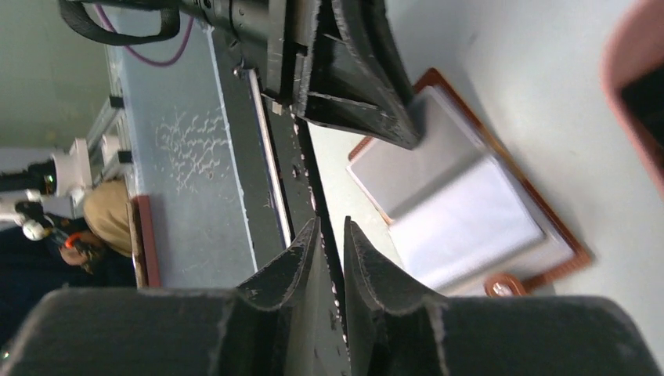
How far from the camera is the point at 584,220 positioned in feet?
0.616

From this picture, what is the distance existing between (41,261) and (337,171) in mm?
1004

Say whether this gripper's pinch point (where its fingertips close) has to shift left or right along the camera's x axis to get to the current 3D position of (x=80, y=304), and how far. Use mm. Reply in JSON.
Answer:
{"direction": "left", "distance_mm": 23}

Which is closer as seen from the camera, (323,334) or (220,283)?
(323,334)

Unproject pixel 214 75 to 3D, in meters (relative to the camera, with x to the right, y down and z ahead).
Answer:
(-0.161, -0.150, 0.447)

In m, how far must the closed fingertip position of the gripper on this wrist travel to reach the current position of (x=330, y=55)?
0.107

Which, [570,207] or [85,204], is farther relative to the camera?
[85,204]

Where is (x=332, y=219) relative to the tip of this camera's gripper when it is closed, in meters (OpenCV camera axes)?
(-0.001, 0.013, 0.174)

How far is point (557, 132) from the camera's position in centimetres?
19.4

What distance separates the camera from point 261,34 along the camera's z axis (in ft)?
0.665

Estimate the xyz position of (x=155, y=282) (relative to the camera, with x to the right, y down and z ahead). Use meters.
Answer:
(-0.332, 0.174, 0.620)

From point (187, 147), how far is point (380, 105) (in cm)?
39.2

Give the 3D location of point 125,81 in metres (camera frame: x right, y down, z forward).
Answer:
(-0.439, -0.224, 0.701)

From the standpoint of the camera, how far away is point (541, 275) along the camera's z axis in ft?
0.646

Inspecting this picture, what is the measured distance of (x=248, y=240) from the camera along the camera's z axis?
41.4 cm

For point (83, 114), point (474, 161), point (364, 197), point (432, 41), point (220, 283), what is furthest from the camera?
point (83, 114)

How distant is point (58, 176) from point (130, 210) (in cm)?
40.1

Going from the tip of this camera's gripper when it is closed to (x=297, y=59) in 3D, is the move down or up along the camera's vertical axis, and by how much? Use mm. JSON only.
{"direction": "up", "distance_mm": 93}

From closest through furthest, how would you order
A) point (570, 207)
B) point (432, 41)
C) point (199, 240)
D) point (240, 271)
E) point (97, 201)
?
1. point (570, 207)
2. point (432, 41)
3. point (240, 271)
4. point (199, 240)
5. point (97, 201)

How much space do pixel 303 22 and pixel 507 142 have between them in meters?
0.144

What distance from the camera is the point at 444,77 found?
0.238 metres

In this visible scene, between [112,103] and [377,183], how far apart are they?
0.692 m

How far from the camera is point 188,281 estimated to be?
0.547 m

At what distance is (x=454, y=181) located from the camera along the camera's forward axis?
0.225 m

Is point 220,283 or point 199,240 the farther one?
point 199,240

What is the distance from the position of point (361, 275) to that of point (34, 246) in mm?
1176

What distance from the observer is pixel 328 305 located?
332 mm
